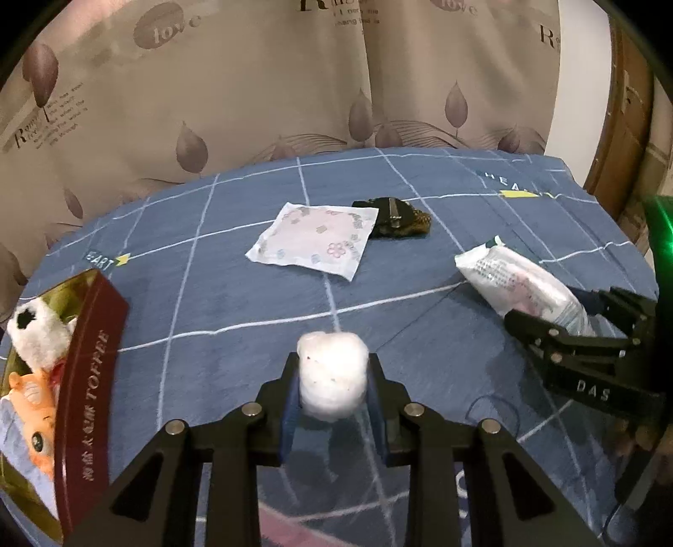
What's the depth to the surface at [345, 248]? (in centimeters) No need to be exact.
It's roughly 20 centimeters from the lens.
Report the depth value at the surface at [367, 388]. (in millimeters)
Its depth is about 106 millimeters.
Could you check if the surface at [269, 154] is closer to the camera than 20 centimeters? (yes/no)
No.
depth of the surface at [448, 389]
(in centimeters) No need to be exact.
13 centimeters or so.
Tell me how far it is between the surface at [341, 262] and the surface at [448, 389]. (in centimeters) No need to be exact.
~11 centimeters
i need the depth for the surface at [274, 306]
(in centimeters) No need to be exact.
Around 18 centimeters.
